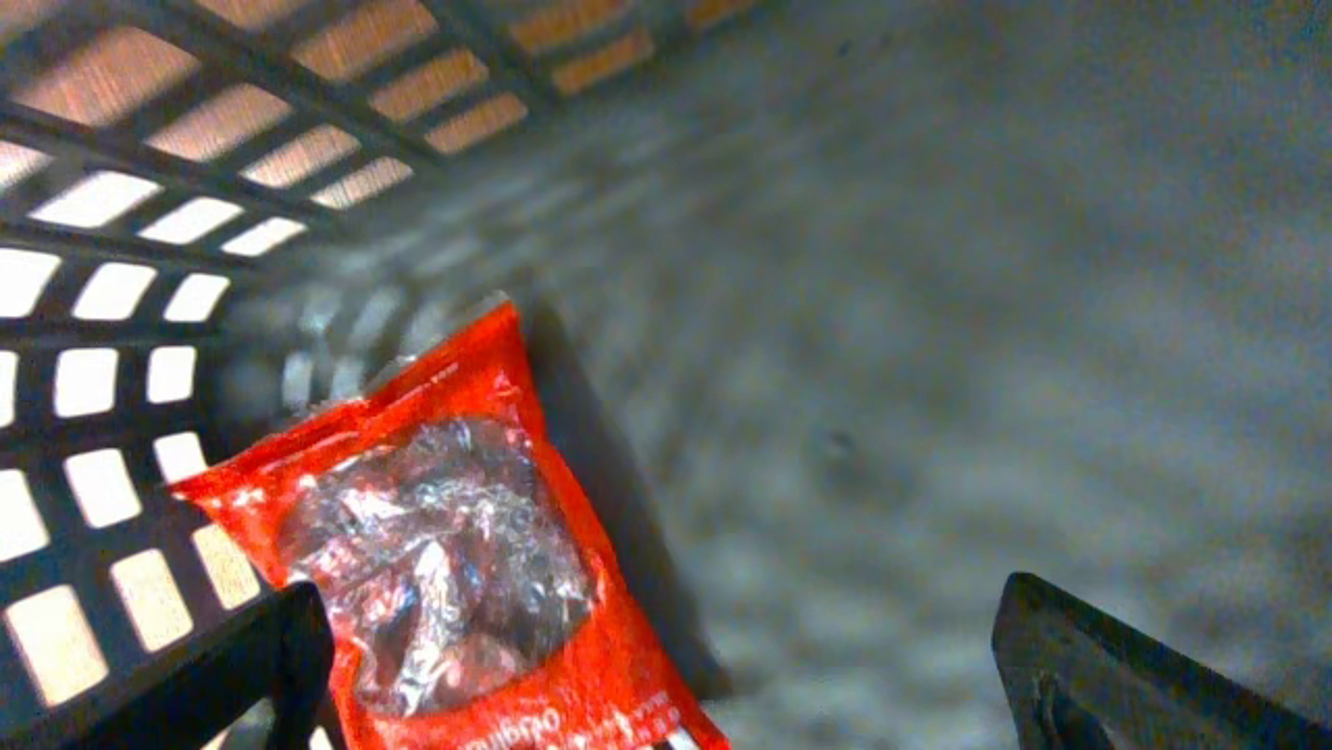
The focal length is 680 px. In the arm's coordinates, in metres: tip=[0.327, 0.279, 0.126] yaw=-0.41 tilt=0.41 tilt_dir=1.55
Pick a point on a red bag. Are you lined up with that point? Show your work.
Red bag: pixel (408, 501)
Where the gripper would land: (721, 464)
Error right in the image ≈ -0.083 m
Error up in the image ≈ -0.009 m
Image right, in the arm's axes = (cos(yaw), sin(yaw)) = (cos(-0.41), sin(-0.41)) = (0.917, -0.399)
Image up, in the arm's axes = (-sin(yaw), cos(yaw)) = (0.399, 0.917)
Move = error right × image right + error up × image up = -0.083 × (0.917, -0.399) + (-0.009) × (0.399, 0.917) = (-0.080, 0.025) m
New position = tip + move = (0.327, 0.279) + (-0.080, 0.025) = (0.247, 0.304) m
Length of the move = √((-0.080)² + 0.025²) = 0.084 m
Lined up (within 0.02 m)? 0.084 ≥ 0.02, so no
